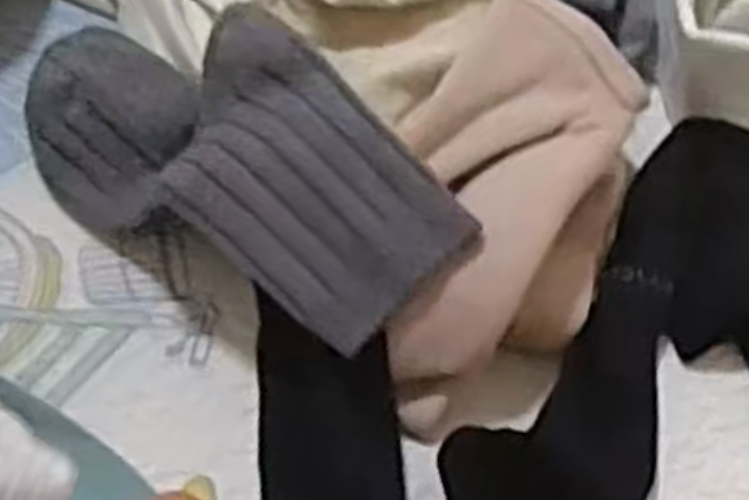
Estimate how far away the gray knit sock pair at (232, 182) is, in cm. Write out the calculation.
Opposite edges: (79, 28), (383, 329)
Physical span ≈ 18.2 cm
Apparent span = √((383 − 79)² + (329 − 28)²) = 428 px
Focal length ≈ 1230 px
Distance = focal length × physical span ÷ apparent span = 1230 × 18.2 ÷ 428 = 52.3 cm
